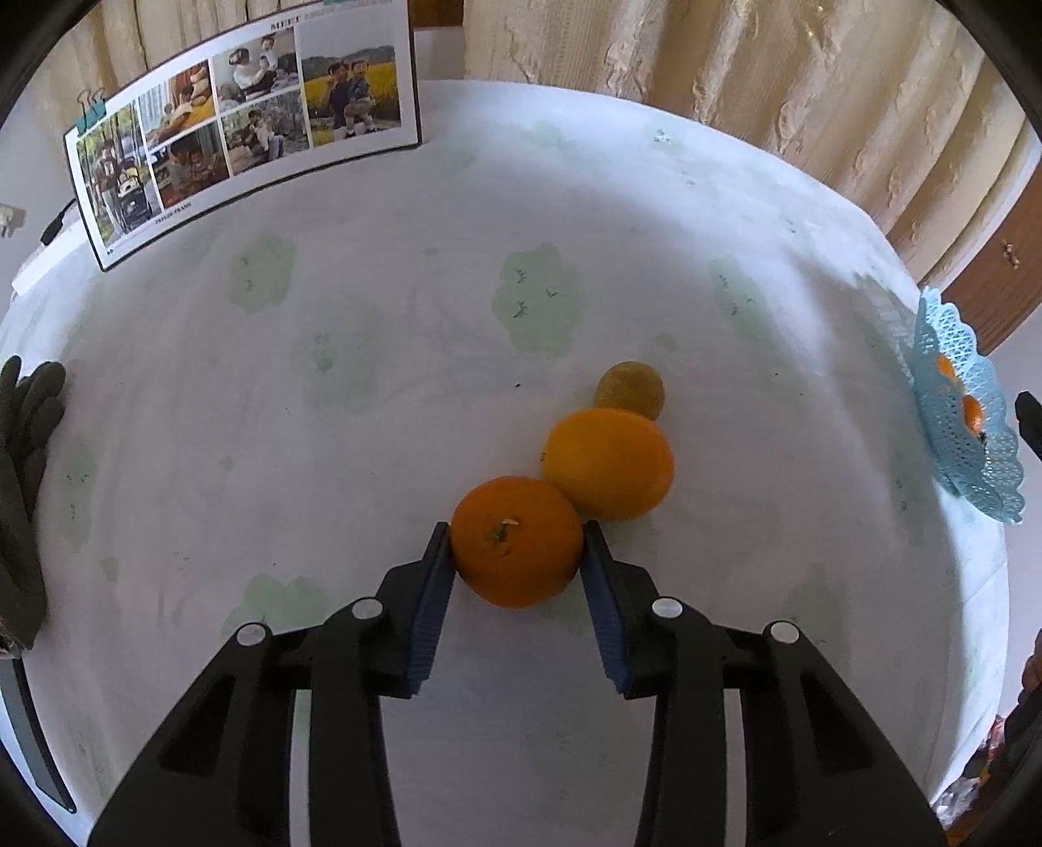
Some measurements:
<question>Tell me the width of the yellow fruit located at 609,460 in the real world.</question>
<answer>42 mm</answer>
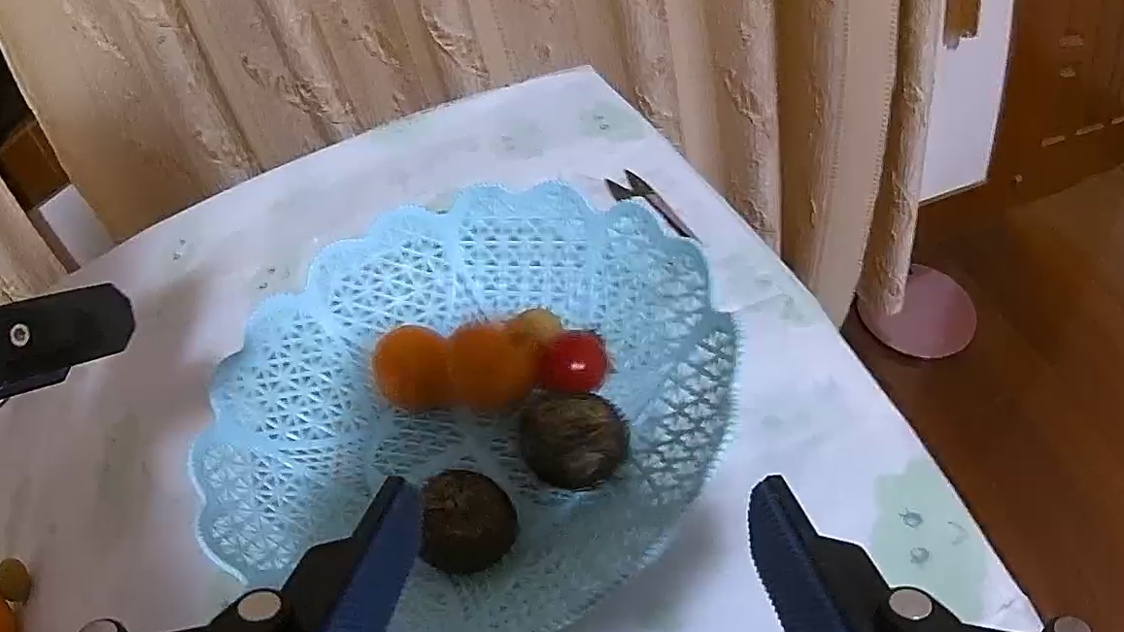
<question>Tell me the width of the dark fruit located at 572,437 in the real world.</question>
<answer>39 mm</answer>
